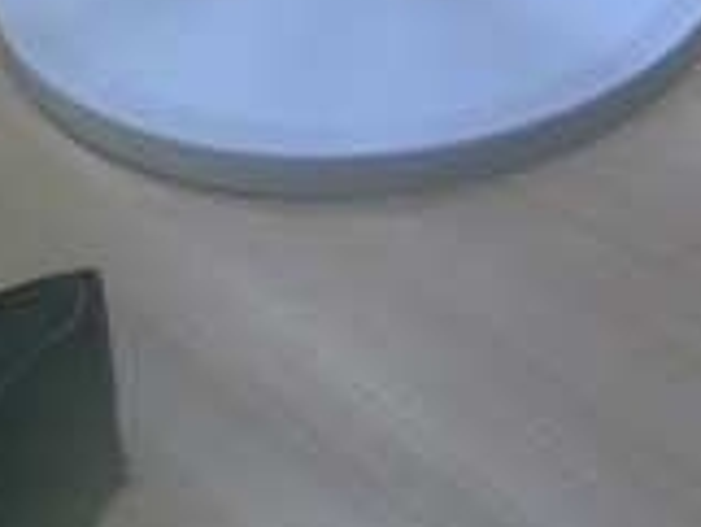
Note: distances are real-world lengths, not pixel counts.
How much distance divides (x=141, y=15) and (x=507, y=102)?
0.098 m

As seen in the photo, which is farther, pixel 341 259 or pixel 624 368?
pixel 341 259

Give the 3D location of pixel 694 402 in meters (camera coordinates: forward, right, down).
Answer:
(0.167, 0.063, 0.025)

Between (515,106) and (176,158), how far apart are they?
0.249 feet

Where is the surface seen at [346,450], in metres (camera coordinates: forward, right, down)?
(0.171, 0.000, 0.033)

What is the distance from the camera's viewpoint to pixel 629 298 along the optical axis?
18.3 centimetres

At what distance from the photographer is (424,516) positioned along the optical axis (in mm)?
161

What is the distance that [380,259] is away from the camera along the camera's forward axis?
198 millimetres

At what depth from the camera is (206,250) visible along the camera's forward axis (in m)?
0.205

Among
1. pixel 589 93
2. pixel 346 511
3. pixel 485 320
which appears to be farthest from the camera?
pixel 589 93

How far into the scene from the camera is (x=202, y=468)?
0.172m

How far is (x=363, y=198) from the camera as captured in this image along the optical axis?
209 mm

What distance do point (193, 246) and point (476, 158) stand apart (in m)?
0.063

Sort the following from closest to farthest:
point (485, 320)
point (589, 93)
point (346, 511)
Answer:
1. point (346, 511)
2. point (485, 320)
3. point (589, 93)

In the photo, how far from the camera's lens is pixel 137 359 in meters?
0.189

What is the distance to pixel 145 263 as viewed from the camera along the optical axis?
205 mm

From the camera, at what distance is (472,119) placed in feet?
0.676

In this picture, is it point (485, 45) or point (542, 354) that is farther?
point (485, 45)

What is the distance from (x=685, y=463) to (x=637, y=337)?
0.027 meters

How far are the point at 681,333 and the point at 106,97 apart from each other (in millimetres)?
138

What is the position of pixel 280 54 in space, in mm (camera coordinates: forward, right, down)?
(229, -16, -50)

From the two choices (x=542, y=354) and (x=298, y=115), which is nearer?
(x=542, y=354)

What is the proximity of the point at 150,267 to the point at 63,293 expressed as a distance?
117 millimetres
